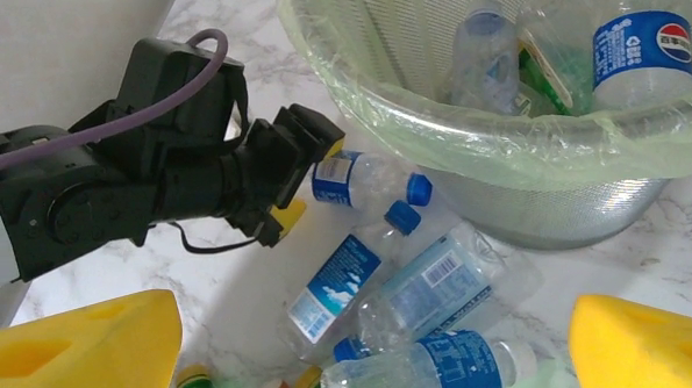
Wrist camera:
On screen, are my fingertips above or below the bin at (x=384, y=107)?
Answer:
The fingertips appear below the bin at (x=384, y=107) in the camera image.
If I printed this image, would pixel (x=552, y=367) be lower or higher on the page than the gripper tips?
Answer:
In the image, pixel (x=552, y=367) appears lower than the gripper tips.
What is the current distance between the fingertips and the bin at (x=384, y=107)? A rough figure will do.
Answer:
Distance is 104 mm.
